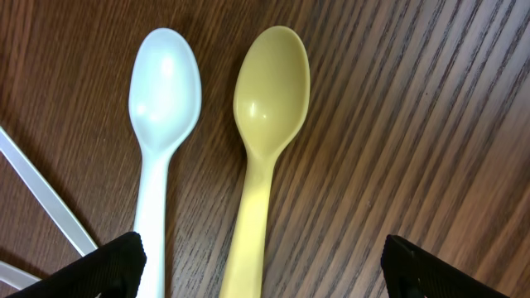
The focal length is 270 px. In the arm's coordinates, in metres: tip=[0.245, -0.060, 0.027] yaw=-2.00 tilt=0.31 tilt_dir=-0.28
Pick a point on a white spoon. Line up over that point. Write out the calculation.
White spoon: at (166, 91)
Where the gripper would land: (265, 216)
Error right in the image: about -0.045 m
Error up in the image: about 0.057 m
Image right, in the arm's axes = (cos(yaw), sin(yaw)) = (cos(-2.00), sin(-2.00)) = (-0.416, -0.909)
Image up, in the arm's axes = (-sin(yaw), cos(yaw)) = (0.909, -0.416)
Move = error right * image right + error up * image up = -0.045 * (-0.416, -0.909) + 0.057 * (0.909, -0.416) = (0.071, 0.017) m
New position = tip + move = (0.245, -0.060) + (0.071, 0.017) = (0.316, -0.043) m
Distance to move = sqrt(0.071^2 + 0.017^2) = 0.073 m
Already lined up (within 0.02 m)? 0.073 >= 0.02, so no
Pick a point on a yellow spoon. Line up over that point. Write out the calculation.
Yellow spoon: at (272, 91)
Where the gripper would land: (265, 216)
Error right in the image: about 0.003 m
Error up in the image: about 0.056 m
Image right, in the arm's axes = (cos(yaw), sin(yaw)) = (cos(-2.00), sin(-2.00)) = (-0.416, -0.909)
Image up, in the arm's axes = (-sin(yaw), cos(yaw)) = (0.909, -0.416)
Move = error right * image right + error up * image up = 0.003 * (-0.416, -0.909) + 0.056 * (0.909, -0.416) = (0.050, -0.026) m
New position = tip + move = (0.245, -0.060) + (0.050, -0.026) = (0.295, -0.086) m
Distance to move = sqrt(0.050^2 + (-0.026)^2) = 0.056 m
Already lined up (within 0.02 m)? 0.056 >= 0.02, so no
